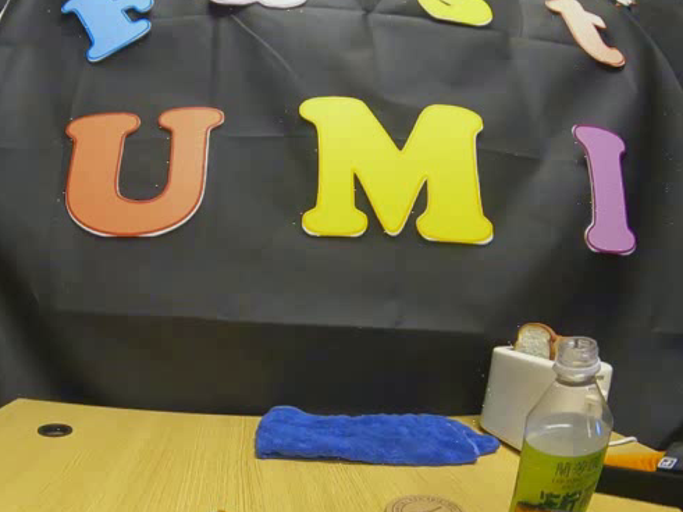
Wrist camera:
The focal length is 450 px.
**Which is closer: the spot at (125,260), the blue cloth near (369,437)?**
the blue cloth near (369,437)

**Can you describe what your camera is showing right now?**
I see a wooden table holding a folded blue cloth, a plastic bottle with a green label and a white toaster with bread in it, in front of a black backdrop decorated with large colorful letters.

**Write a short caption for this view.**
Items on a tabletop beneath bright letters on a dark backdrop.

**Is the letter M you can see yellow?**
Yes, the letter M is yellow.

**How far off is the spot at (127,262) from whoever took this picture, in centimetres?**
71.5 cm

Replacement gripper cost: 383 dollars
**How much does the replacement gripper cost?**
The replacement gripper costs 383 dollars.

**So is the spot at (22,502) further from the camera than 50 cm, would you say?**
no

